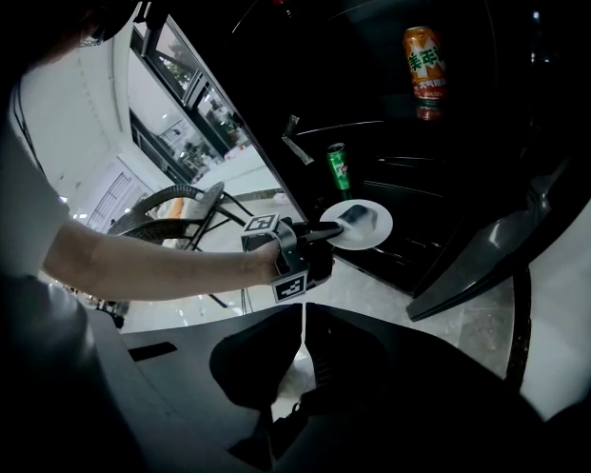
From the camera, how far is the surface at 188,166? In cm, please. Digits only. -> 201.4
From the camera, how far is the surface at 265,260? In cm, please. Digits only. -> 22.3
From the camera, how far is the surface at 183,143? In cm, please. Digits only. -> 150.2
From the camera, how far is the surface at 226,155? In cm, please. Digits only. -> 107.1
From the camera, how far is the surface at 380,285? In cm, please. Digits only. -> 42.6
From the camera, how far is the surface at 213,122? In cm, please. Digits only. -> 105.9
